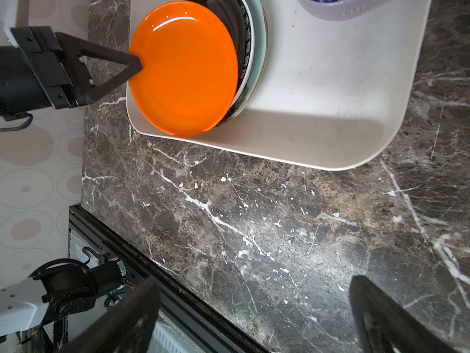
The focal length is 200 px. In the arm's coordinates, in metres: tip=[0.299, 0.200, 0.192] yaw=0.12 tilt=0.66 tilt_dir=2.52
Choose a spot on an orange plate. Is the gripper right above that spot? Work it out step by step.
Orange plate: pixel (184, 85)
Where the gripper would land: (323, 211)
Gap right in the image ≈ -0.173 m
Gap up in the image ≈ 0.159 m
Image right, in the arm's axes = (cos(yaw), sin(yaw)) = (cos(0.12), sin(0.12)) = (0.993, 0.120)
Image up, in the arm's axes = (-sin(yaw), cos(yaw)) = (-0.120, 0.993)
Move = gap right × image right + gap up × image up = -0.173 × (0.993, 0.120) + 0.159 × (-0.120, 0.993) = (-0.191, 0.137) m
Target = tip + move = (0.299, 0.200) + (-0.191, 0.137) = (0.108, 0.337) m
Length of the move = √((-0.191)² + 0.137²) = 0.235 m
Lined up (within 0.02 m)? 0.235 ≥ 0.02, so no
